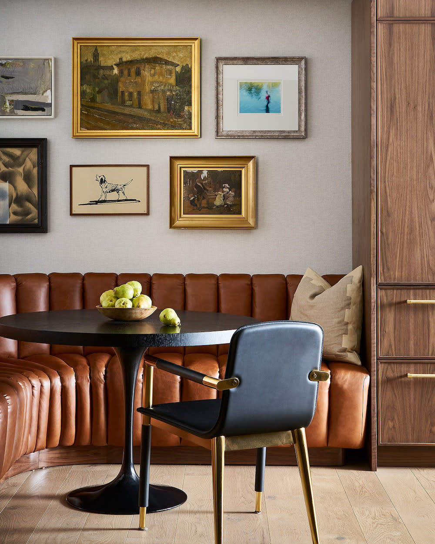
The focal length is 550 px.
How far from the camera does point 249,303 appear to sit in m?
3.34

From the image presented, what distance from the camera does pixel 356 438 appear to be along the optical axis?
2.80 meters

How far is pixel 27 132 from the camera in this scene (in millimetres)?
3607

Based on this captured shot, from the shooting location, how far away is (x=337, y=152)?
360cm

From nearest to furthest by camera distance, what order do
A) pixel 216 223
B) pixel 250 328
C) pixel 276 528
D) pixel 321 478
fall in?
pixel 250 328, pixel 276 528, pixel 321 478, pixel 216 223

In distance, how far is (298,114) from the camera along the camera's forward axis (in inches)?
141

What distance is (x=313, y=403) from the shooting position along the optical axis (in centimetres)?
183

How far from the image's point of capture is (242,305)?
10.9ft

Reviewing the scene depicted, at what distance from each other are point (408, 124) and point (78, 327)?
2.01 m

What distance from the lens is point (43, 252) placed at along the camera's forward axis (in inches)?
142

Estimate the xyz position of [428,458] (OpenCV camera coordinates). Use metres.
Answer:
(1.12, 0.98, 2.90)

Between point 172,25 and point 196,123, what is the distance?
681mm

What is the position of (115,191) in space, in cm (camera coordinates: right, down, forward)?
(-67, -53, 361)

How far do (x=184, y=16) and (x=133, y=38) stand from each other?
37cm

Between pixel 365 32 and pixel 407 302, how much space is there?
1.52 meters

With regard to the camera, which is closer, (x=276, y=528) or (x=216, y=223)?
(x=276, y=528)

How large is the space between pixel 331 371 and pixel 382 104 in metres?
1.43

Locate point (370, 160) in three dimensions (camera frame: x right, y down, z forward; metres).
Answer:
(0.81, -0.59, 2.89)

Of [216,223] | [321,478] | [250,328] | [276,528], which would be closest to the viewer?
[250,328]

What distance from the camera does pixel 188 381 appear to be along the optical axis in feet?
9.12

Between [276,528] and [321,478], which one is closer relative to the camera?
[276,528]

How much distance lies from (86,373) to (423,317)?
5.81 ft

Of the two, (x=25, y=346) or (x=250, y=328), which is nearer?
(x=250, y=328)
